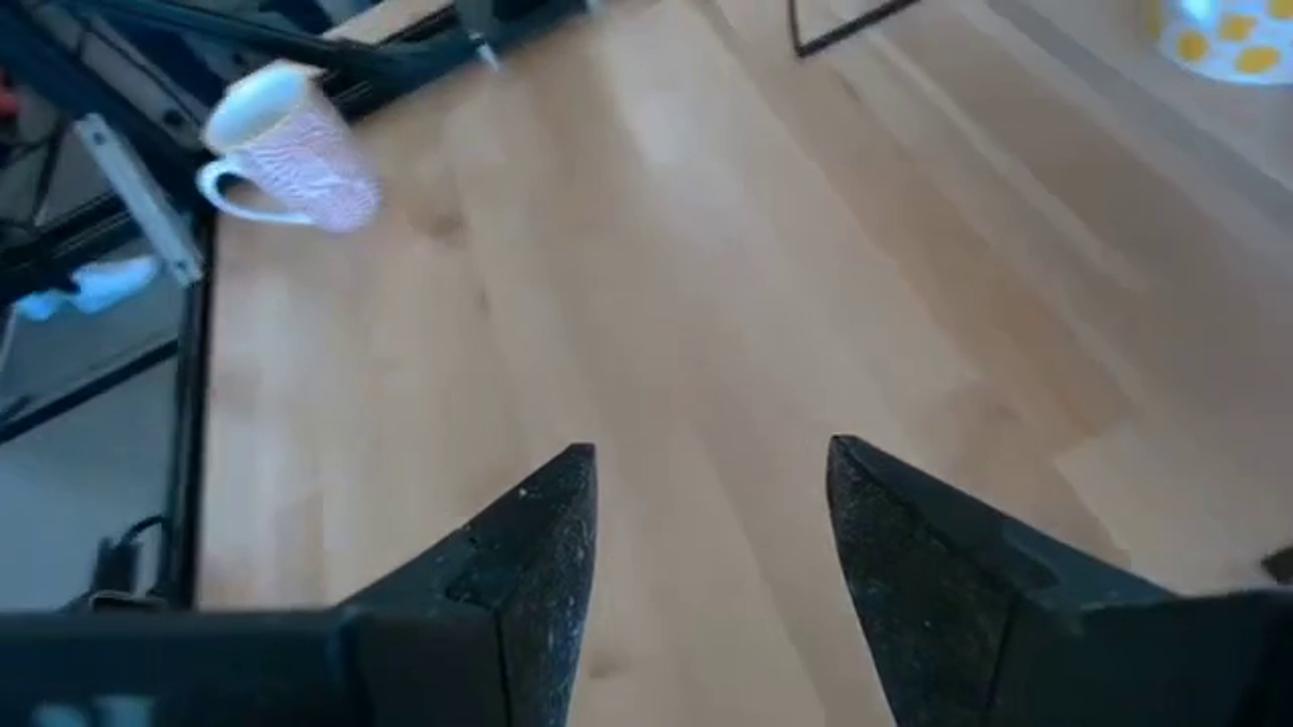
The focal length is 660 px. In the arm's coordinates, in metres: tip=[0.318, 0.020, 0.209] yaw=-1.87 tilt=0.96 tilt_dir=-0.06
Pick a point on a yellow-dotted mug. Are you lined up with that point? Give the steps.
Yellow-dotted mug: pixel (1223, 37)
Going straight down, the gripper lands at: (834, 664)
Gap right in the picture ≈ 0.144 m
Gap up in the picture ≈ 0.137 m
Picture right, in the arm's axes = (cos(yaw), sin(yaw)) = (cos(-1.87), sin(-1.87)) = (-0.295, -0.956)
Picture up, in the arm's axes = (-sin(yaw), cos(yaw)) = (0.956, -0.295)
Move = gap right × picture right + gap up × picture up = 0.144 × (-0.295, -0.956) + 0.137 × (0.956, -0.295) = (0.088, -0.178) m
Goal = tip + move = (0.318, 0.020) + (0.088, -0.178) = (0.406, -0.158) m
Distance to move = √(0.088² + (-0.178)²) = 0.199 m
Lined up (within 0.02 m)? 0.199 ≥ 0.02, so no
